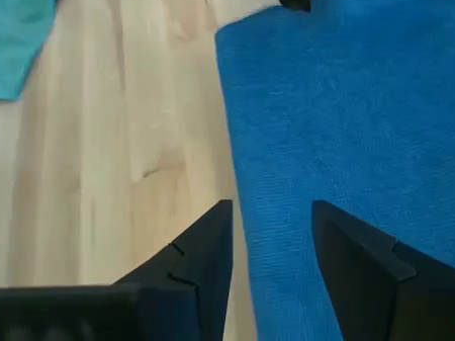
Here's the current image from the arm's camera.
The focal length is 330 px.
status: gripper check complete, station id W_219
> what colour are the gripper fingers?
black
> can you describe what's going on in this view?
a gripper is hovering over a wooden surface with a blue cloth spread out on the right. there's a bit of teal fabric in the top left corner, and a small dark thing is partly visible at the top edge.
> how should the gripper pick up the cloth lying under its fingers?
pinch a bit of the fabric near an edge and lift it gently so it doesn't snag or drag.
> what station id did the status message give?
the station id is W_219.
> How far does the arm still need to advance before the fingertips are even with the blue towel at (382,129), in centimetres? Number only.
6.2
